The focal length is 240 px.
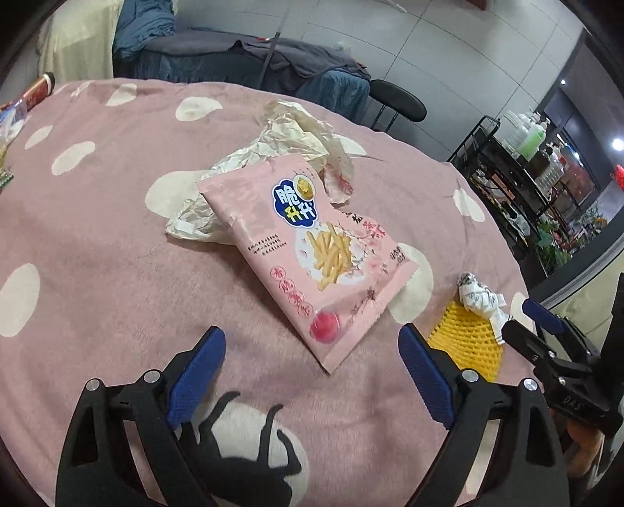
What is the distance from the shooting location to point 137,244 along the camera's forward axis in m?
0.130

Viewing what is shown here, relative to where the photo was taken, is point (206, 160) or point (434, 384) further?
point (206, 160)

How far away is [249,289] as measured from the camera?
0.139 meters

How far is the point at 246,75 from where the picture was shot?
62.0 cm

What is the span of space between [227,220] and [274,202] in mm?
33

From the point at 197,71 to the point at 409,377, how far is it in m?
1.171

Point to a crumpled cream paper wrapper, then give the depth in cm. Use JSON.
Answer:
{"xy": [273, 151], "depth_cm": 18.6}

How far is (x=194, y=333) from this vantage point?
11.3 centimetres

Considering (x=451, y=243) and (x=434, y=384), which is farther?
(x=451, y=243)

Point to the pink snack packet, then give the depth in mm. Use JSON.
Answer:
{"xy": [308, 257], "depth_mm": 139}

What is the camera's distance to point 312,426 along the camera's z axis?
0.334 ft

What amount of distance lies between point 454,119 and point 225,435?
1390 millimetres

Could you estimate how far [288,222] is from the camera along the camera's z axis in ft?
0.476

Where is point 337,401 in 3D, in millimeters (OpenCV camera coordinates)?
(14, 78, 117)

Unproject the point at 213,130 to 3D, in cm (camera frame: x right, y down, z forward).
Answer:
(-11.3, -14.9, 22.5)

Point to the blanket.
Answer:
(98, 242)

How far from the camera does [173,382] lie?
6.6cm

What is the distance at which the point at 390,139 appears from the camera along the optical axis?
1.087 feet

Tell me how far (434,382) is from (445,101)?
1.335 metres

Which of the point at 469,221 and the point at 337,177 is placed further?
the point at 469,221
